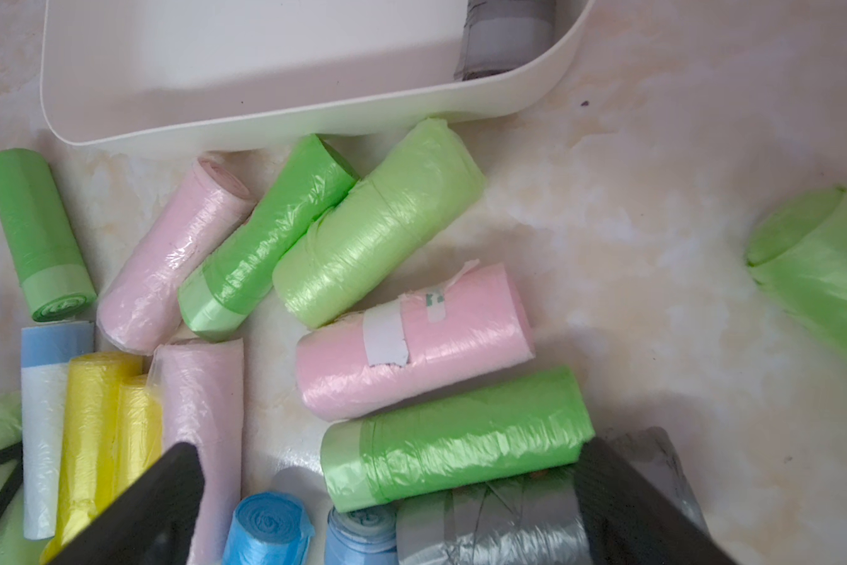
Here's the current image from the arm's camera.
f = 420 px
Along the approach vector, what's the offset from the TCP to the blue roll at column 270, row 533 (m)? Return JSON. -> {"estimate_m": 0.090}
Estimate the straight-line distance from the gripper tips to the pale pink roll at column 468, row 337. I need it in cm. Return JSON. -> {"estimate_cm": 12.7}
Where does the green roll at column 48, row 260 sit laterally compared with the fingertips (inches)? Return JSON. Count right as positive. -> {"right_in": -10.8}
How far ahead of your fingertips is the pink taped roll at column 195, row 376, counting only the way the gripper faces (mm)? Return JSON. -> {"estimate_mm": 140}
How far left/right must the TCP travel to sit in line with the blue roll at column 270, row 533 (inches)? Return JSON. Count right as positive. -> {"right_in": -2.7}
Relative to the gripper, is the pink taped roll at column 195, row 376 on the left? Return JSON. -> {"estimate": true}
